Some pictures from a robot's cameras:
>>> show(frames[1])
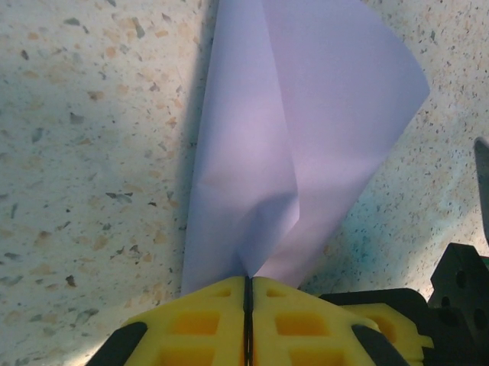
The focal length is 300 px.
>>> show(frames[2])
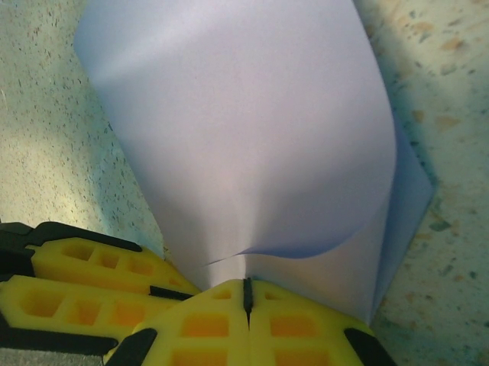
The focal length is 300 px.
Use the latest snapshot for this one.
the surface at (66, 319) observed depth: 8 centimetres
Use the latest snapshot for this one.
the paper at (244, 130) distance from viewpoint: 8 centimetres
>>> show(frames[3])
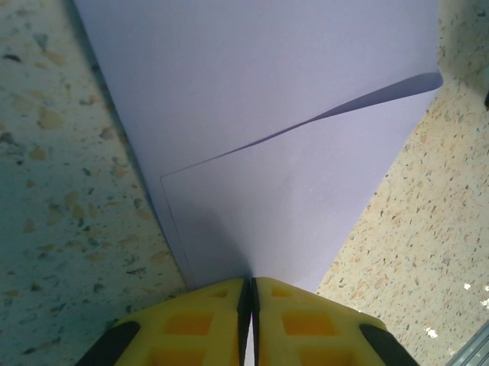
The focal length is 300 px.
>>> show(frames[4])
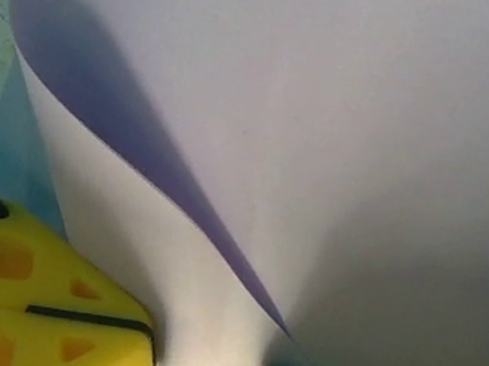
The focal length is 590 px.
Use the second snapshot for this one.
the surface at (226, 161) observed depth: 9 centimetres
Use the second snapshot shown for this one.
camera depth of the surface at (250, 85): 8 centimetres
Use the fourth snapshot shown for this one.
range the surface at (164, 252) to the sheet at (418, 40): 6 centimetres
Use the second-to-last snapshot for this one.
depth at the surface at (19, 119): 5 centimetres
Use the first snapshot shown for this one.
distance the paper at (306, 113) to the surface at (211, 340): 8 centimetres
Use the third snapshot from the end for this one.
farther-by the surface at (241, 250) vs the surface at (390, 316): 3 centimetres
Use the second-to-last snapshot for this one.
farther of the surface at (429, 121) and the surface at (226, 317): the surface at (429, 121)
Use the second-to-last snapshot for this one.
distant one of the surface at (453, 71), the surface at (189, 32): the surface at (453, 71)
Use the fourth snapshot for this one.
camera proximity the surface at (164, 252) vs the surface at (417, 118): the surface at (417, 118)
